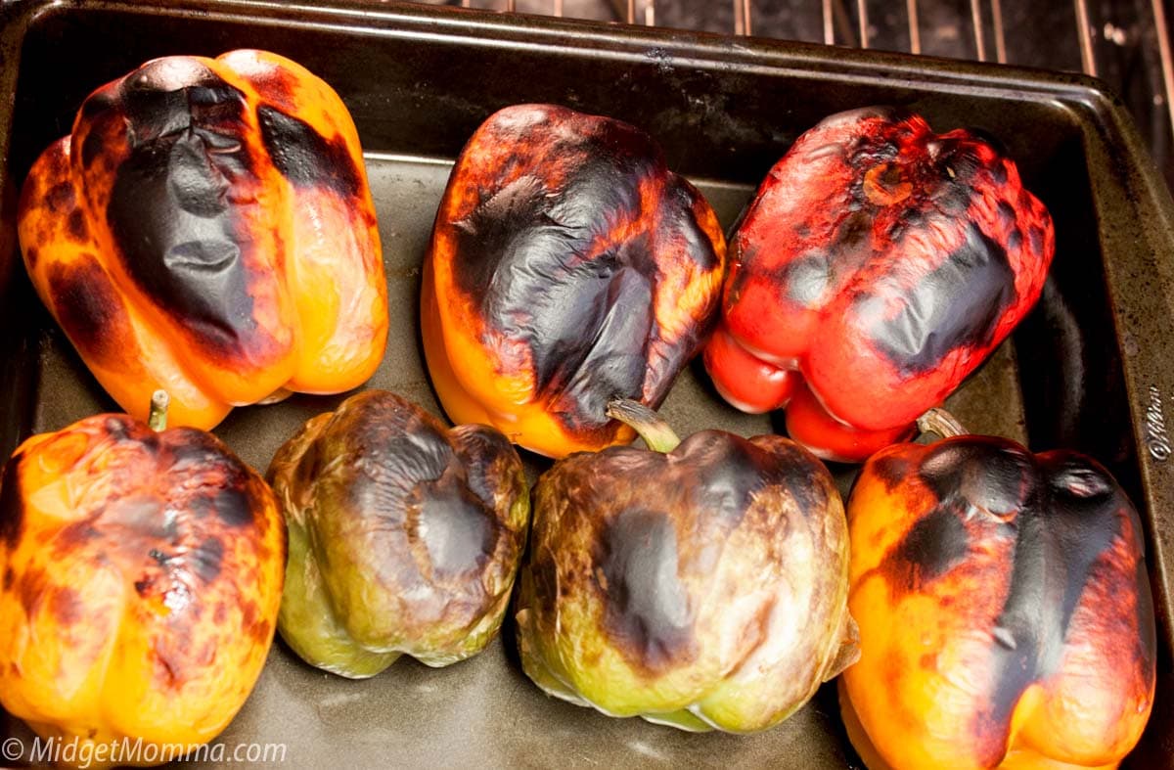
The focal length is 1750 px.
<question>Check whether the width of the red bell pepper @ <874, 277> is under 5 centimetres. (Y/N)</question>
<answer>N</answer>
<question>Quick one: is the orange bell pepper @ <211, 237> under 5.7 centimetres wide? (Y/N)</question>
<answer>N</answer>
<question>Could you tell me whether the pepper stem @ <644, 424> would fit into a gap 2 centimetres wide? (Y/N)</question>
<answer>Y</answer>
